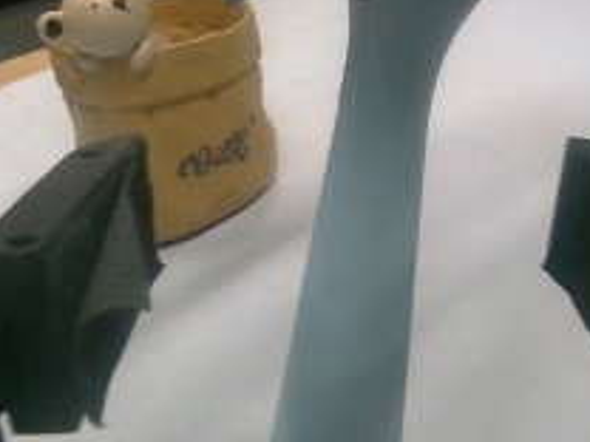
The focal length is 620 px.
Camera-to-handle at (361, 230) range? Give it in inches. Roughly is fine. Spell it out.
Answer:
four inches
Please report the distance between the lens and the point at (378, 117). Give it in inches. Roughly is fine. Spell it out.
Answer:
four inches
For this image, is the point at (472, 426) less than 4 inches away from the camera? (yes/no)
Answer:
no
Where along the depth axis is the point at (120, 216), counting from the camera? Give it in inches. Roughly is fine. Spell it out.
Answer:
four inches
What's the distance to the point at (174, 242) from the camera position? Give it in inches. Roughly is fine. Spell it out.
Answer:
ten inches
need distance the point at (120, 216) to the point at (293, 423)
Give it in inches. Roughly is fine. Spell it out.
Answer:
two inches
How far does the camera sit from the point at (293, 423)? Give it in inches. Roughly is fine. Spell it out.
Answer:
five inches
